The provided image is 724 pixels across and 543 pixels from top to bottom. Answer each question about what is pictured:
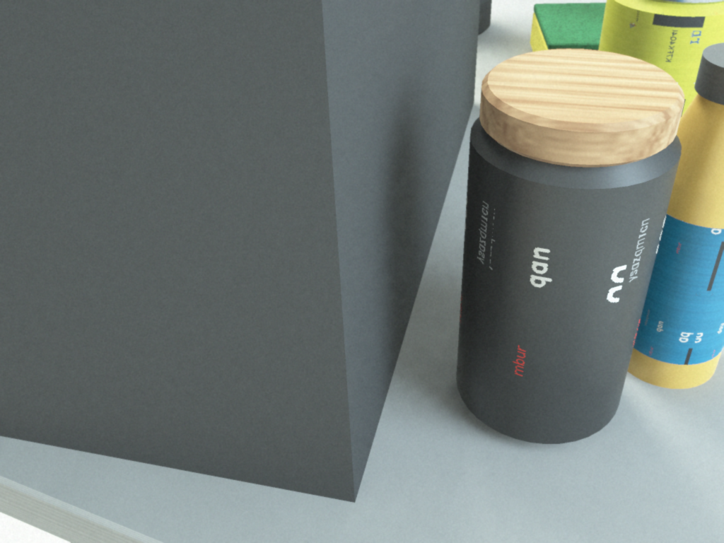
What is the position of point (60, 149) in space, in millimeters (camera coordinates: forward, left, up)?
(223, 90, 36)

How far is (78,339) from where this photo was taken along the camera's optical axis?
27.5cm

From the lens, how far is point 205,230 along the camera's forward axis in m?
0.23

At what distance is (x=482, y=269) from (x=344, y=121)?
0.299 ft

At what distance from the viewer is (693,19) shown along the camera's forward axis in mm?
446

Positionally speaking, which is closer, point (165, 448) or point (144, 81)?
point (144, 81)

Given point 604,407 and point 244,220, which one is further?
point 604,407

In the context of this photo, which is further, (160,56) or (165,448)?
(165,448)

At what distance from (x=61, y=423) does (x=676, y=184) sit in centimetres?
26.5

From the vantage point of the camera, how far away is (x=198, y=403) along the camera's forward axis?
28.0 centimetres

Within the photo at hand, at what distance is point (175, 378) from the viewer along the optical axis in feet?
0.90

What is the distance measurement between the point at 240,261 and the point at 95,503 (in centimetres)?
13.4

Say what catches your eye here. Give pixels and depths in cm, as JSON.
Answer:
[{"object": "jar", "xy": [561, 236], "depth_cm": 24.5}]

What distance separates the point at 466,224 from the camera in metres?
0.28

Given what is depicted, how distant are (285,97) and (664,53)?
1.147ft

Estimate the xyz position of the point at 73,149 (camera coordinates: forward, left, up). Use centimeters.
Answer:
(22.2, 8.6, 3.6)

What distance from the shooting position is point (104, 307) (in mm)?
261

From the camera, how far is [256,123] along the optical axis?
0.661ft
